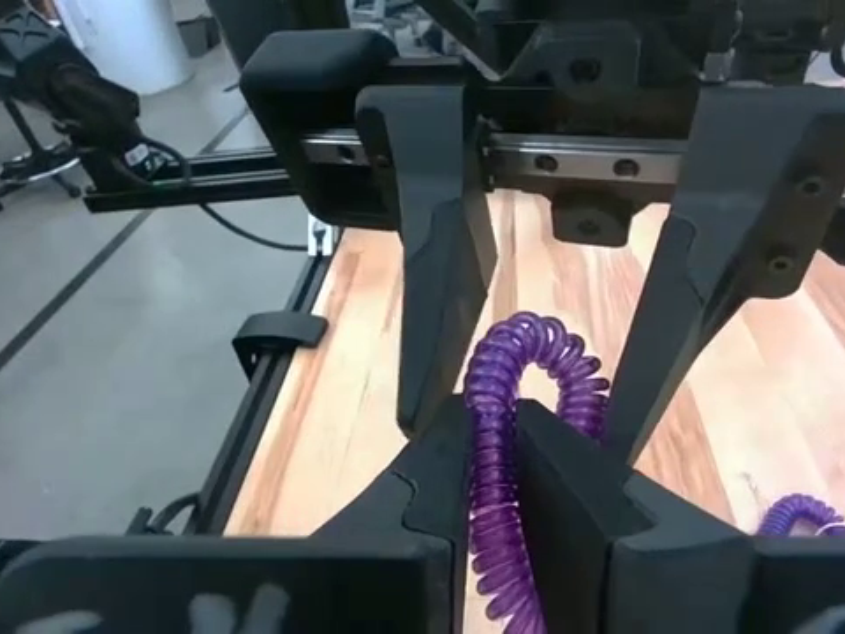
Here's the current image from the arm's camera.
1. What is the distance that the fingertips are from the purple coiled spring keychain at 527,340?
Approximately 1.6 cm.
